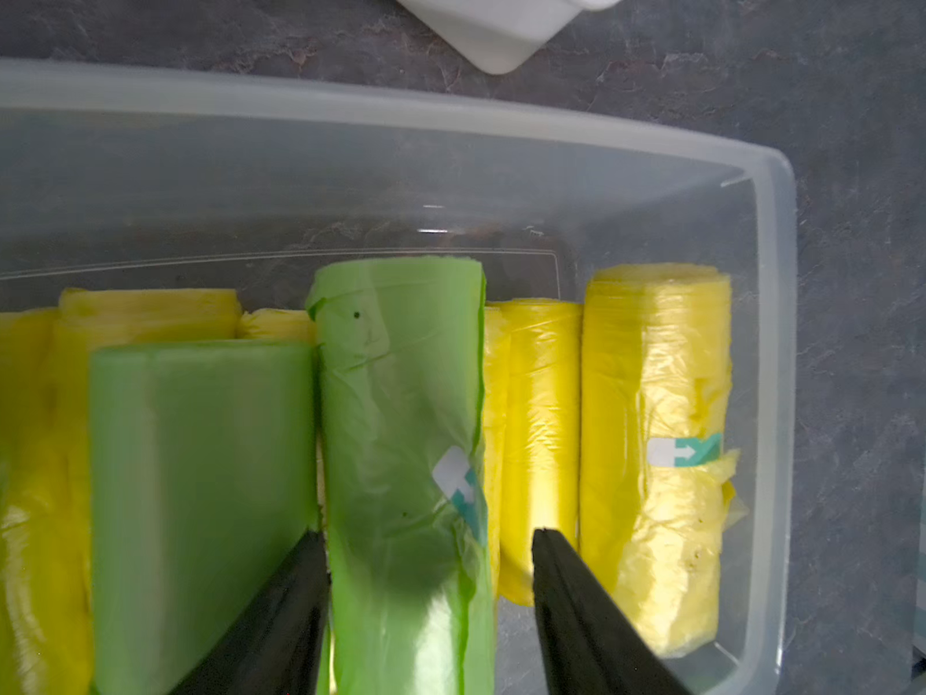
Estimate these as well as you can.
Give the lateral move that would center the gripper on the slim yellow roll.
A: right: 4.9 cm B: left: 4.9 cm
A
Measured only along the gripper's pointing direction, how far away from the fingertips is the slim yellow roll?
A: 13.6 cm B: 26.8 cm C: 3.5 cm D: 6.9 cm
D
